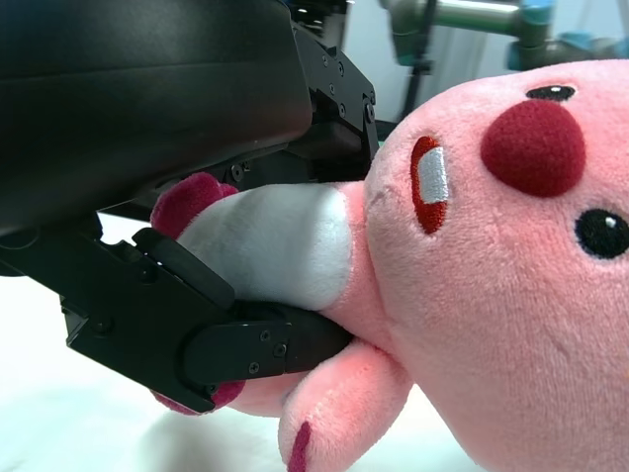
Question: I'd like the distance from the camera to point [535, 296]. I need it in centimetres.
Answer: 6.8 centimetres

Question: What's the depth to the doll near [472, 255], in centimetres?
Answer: 7.4 centimetres

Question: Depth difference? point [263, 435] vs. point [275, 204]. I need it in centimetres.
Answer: 14.1 centimetres

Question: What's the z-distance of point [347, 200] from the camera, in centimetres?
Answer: 9.4 centimetres

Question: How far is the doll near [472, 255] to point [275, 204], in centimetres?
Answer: 4.8 centimetres

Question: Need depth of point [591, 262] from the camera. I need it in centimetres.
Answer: 6.7 centimetres

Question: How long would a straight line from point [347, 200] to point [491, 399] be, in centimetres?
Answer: 5.2 centimetres

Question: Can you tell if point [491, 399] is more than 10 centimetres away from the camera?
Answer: no

